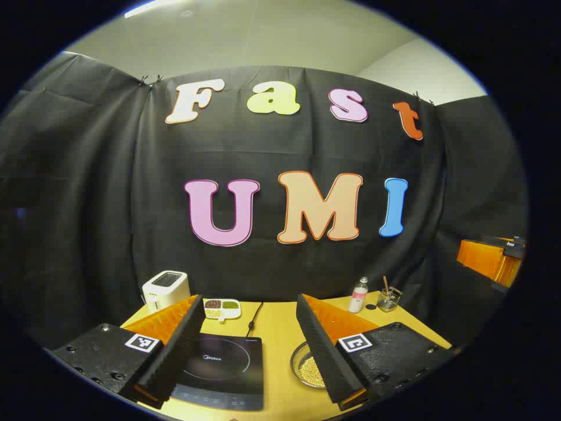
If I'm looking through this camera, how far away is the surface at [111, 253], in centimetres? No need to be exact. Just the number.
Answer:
53
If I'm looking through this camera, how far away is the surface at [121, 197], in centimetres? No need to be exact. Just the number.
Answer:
61
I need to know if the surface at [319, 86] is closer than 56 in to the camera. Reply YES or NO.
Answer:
YES
